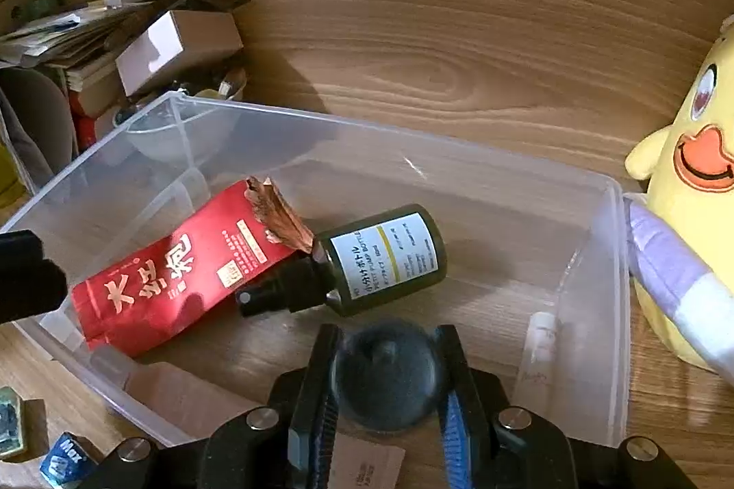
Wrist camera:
Question: length the dark green spray bottle located at <383, 259> please
Answer in cm.
Answer: 9.6

Question: Let me check the distance from the small white tube located at <540, 335> to the dark green spray bottle located at <383, 259>. Answer in cm.
Answer: 8.0

Question: Do you know how wide the dark green spray bottle located at <383, 259> is in cm?
Answer: 3.8

Question: Could you estimate how far the small round dark jar located at <386, 376> is from the camera in cm?
Answer: 9.3

Question: Between the red tea pouch located at <163, 279> and the blue Max box located at <66, 461>, which is at greater depth?
Answer: red tea pouch

Question: Looking at this photo, what's the depth of the dark green spray bottle located at <383, 259> in cm?
Answer: 18.3

